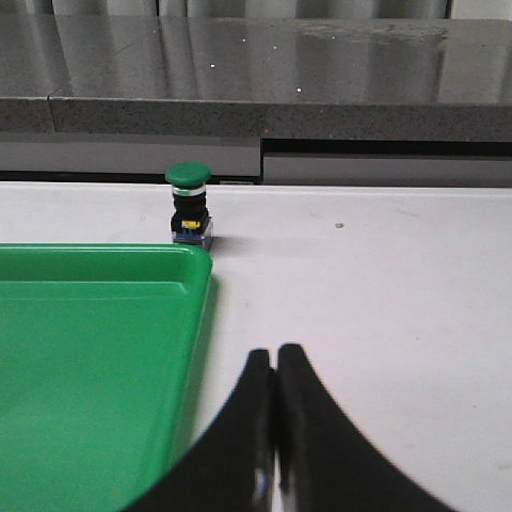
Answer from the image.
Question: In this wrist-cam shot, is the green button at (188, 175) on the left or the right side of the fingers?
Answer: left

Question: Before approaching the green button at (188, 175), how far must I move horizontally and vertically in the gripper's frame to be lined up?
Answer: Left by 7.5 centimetres, then down by 3.0 centimetres

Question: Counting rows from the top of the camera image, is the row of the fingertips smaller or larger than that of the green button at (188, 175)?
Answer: Larger

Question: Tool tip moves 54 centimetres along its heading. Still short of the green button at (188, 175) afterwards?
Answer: No

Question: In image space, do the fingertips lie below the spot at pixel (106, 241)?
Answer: Yes

